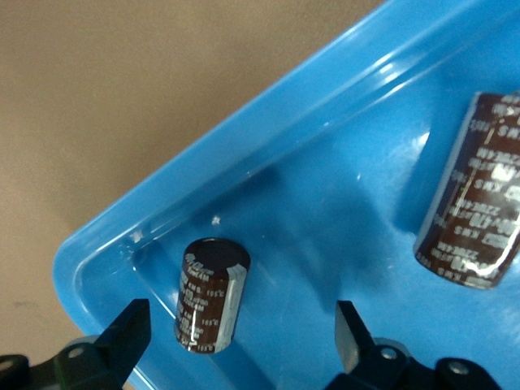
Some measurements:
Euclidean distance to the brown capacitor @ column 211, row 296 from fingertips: 0.043 m.
